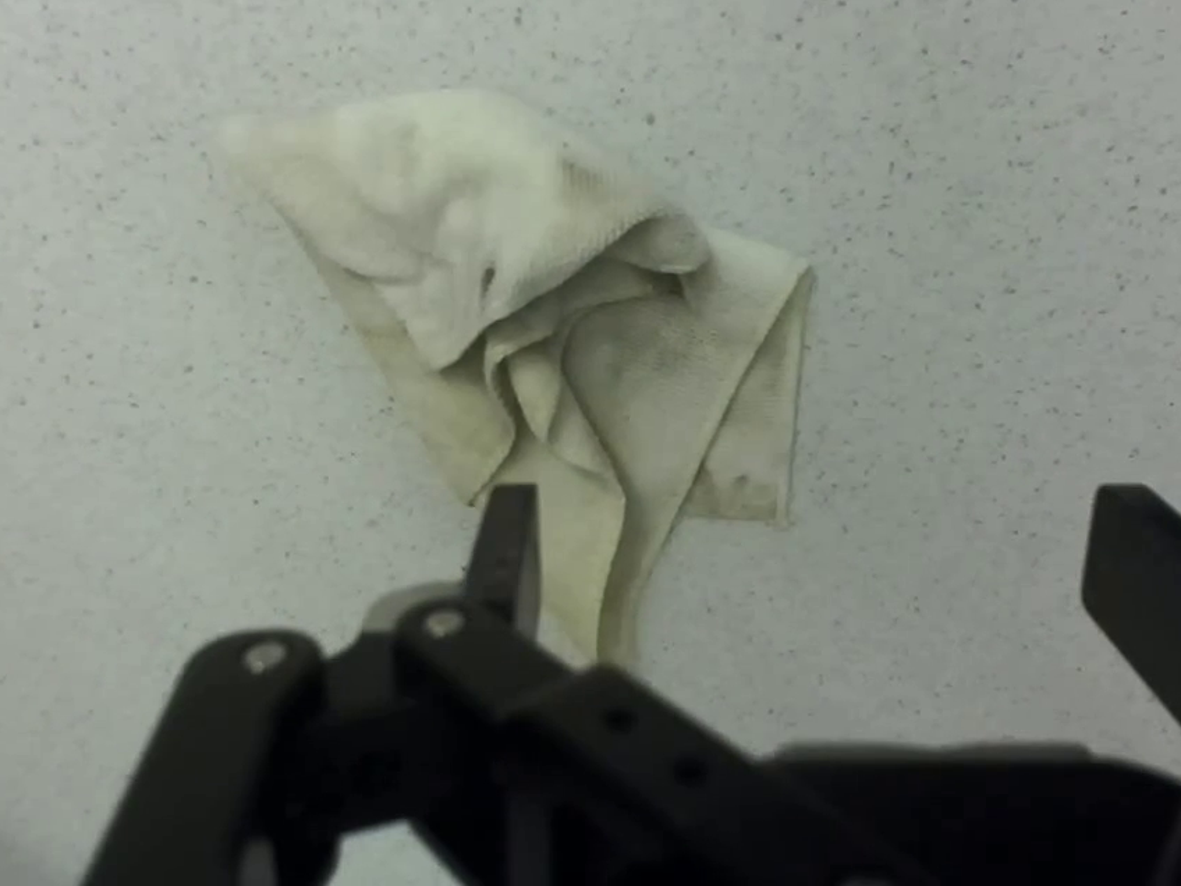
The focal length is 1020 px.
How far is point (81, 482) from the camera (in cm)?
38.9
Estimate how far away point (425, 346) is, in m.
0.34
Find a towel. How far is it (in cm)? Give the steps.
Pixel: (580, 326)
Endpoints: (404, 96), (739, 518)
Apparent size = √((739 - 404)² + (518 - 96)²) = 539 px
True size ≈ 18.1 cm
Distance from the camera = focal length × true size / apparent size = 1020 × 18.1 / 539 = 34.3 cm
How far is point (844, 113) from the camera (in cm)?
30.4
